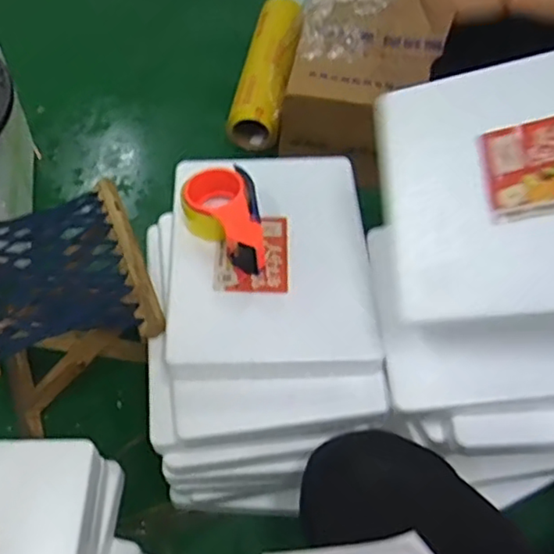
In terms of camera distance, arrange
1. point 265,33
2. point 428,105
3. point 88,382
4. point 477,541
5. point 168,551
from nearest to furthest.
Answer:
1. point 477,541
2. point 428,105
3. point 168,551
4. point 88,382
5. point 265,33

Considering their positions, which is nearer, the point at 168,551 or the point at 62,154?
the point at 168,551

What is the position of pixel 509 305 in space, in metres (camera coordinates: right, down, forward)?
(0.228, 0.030, 0.630)

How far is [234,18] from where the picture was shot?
166.4 cm

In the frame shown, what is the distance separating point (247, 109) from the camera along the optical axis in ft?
4.204

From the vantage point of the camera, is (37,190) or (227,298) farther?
(37,190)

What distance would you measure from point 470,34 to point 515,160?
1.586 ft

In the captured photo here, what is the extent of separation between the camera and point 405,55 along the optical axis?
125.1cm

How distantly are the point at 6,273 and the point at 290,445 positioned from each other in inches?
18.04

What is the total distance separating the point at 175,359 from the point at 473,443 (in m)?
0.350

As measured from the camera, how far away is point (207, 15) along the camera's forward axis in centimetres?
170.7

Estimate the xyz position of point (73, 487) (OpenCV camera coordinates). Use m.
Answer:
(-0.246, 0.255, 0.720)

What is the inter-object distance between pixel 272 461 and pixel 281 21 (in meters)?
1.026

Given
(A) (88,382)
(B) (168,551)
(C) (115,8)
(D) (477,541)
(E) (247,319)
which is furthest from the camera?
(C) (115,8)

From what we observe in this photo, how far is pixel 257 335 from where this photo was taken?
0.747m

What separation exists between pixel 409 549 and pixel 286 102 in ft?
3.106

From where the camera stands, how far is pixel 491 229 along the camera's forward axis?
0.635 metres

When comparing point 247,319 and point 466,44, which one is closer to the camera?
point 247,319

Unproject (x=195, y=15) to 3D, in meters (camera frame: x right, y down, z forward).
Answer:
(-0.226, -0.713, 1.716)

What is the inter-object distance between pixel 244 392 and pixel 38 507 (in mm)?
280

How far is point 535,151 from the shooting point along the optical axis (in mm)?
636

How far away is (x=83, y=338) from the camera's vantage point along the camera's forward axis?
2.942 ft

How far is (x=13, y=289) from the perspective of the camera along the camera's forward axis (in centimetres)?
82.4
